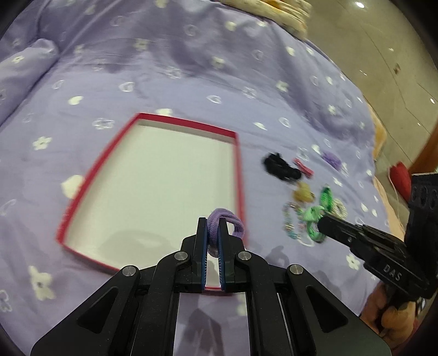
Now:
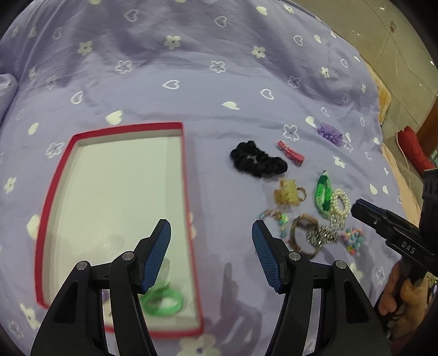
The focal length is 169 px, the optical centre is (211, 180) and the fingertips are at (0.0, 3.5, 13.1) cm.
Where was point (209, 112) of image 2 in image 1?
[244, 127]
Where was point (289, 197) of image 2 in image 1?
[306, 194]
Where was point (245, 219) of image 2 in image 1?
[273, 208]
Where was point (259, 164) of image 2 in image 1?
[283, 171]
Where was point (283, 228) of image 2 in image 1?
[301, 217]
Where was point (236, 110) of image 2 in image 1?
[263, 129]
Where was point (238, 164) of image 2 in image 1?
[270, 168]
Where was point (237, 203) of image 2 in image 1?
[270, 195]
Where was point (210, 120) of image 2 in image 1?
[245, 134]
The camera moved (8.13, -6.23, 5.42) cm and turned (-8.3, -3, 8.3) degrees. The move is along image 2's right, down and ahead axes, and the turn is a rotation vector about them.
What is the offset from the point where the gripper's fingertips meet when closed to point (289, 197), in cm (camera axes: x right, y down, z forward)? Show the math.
In image 1: (306, 194)
Lens distortion: noticeable, but triangulation still works here
Without the rotation = (306, 194) rotated by (8.3, 3, -8.3) degrees = (318, 155)
Disparity in y = 155 - 197 = -42 px
Pixels from centre = 155 - 180 = -25 px
Depth = (focal length * move down - pixels from centre * move ahead) / disparity = (169 * (-6.23) - (-25) * 5.42) / (-42) = (-1052.87 - (-135.5)) / (-42) = -917.37 / (-42) = 21.8 cm
Right of the camera ~ 10.9 cm
Down from the camera ~ 2.3 cm
From the fingertips = (right, down, depth) - fingertips = (10.9, 2.3, 21.8) - (0.0, 3.5, 13.1) = (10.9, -1.2, 8.7) cm
Is that point where the fingertips would close? no
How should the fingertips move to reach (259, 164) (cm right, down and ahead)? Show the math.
In image 1: (283, 171)
Lens distortion: too large to triangulate
Estimated depth ~ 24.6 cm
Right of the camera ~ 7.2 cm
Down from the camera ~ -2.4 cm
From the fingertips = (right, down, depth) - fingertips = (7.2, -2.4, 24.6) - (0.0, 3.5, 13.1) = (7.2, -5.9, 11.5) cm
Is that point where the fingertips would close? no
